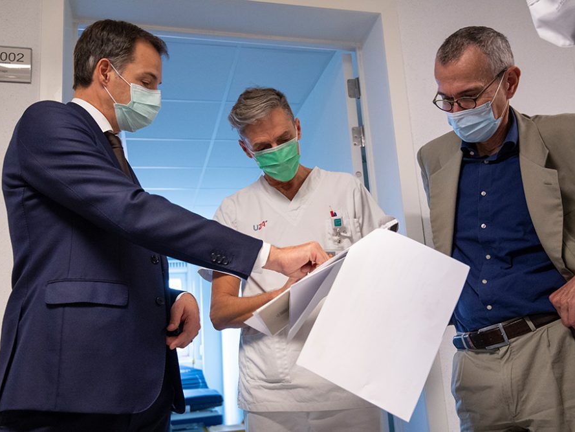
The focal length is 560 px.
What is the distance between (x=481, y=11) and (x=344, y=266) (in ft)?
6.50

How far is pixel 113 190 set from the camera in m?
1.06

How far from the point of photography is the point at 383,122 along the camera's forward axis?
233 centimetres

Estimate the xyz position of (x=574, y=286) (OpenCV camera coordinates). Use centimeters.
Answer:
(65, 16, 127)

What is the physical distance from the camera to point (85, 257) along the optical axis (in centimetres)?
108

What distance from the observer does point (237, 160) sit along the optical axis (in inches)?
197

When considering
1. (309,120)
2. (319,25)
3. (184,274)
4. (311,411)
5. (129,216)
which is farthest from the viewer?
(184,274)

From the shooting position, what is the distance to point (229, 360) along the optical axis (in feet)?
24.9

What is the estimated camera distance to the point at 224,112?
390cm

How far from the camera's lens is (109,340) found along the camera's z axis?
1064 millimetres

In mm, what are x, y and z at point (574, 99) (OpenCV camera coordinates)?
(1261, -511, 2472)

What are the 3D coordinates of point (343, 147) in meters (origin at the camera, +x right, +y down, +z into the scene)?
(0.26, -0.32, 2.64)

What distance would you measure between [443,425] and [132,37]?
163 cm

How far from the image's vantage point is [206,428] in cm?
475

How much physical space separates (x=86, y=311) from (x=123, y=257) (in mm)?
140

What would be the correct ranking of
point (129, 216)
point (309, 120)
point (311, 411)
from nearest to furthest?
point (129, 216)
point (311, 411)
point (309, 120)

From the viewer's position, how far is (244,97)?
174 centimetres

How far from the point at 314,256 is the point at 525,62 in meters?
1.80

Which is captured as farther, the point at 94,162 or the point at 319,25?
the point at 319,25

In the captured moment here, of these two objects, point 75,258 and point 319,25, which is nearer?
point 75,258

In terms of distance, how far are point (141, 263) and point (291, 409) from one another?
1.93ft

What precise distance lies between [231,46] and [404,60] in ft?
3.52
